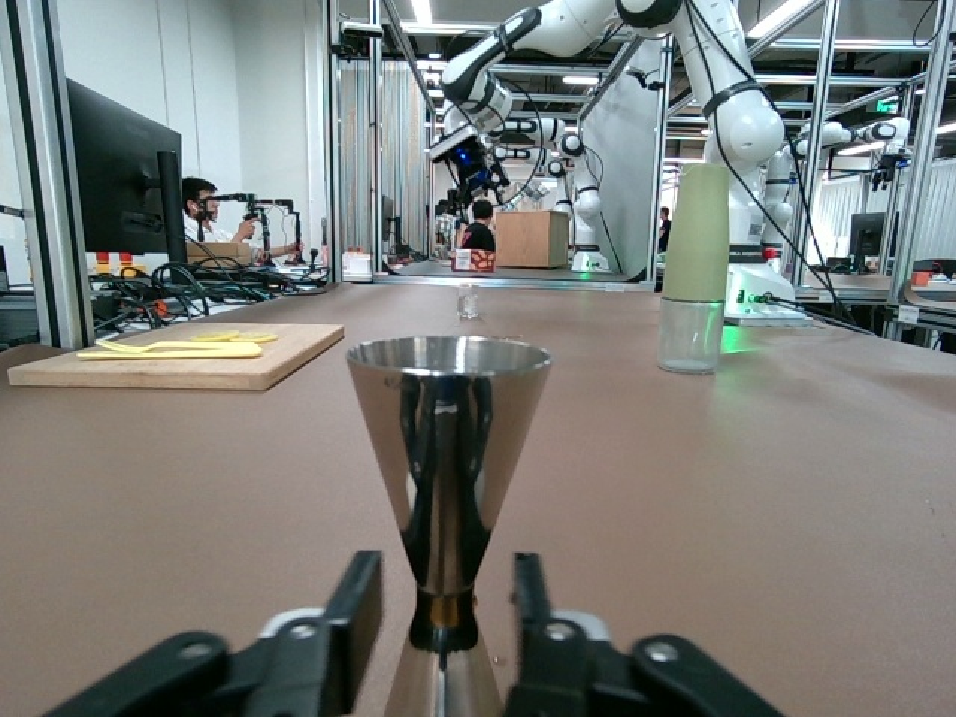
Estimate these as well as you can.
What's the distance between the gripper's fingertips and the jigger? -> 0.078 m
